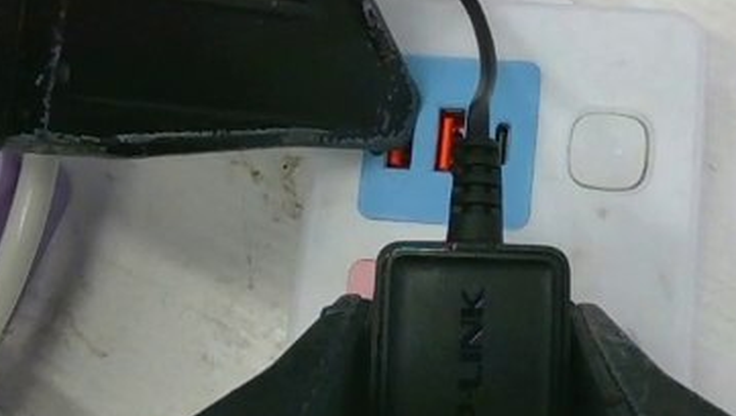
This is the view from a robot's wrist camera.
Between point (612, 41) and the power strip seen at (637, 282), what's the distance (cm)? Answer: 5 cm.
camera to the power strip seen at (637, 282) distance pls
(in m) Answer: 0.16 m.
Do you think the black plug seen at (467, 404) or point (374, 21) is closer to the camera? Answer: The black plug seen at (467, 404).
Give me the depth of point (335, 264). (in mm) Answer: 181 mm.
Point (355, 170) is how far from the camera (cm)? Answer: 18 cm.
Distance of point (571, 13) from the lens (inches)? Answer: 7 in.
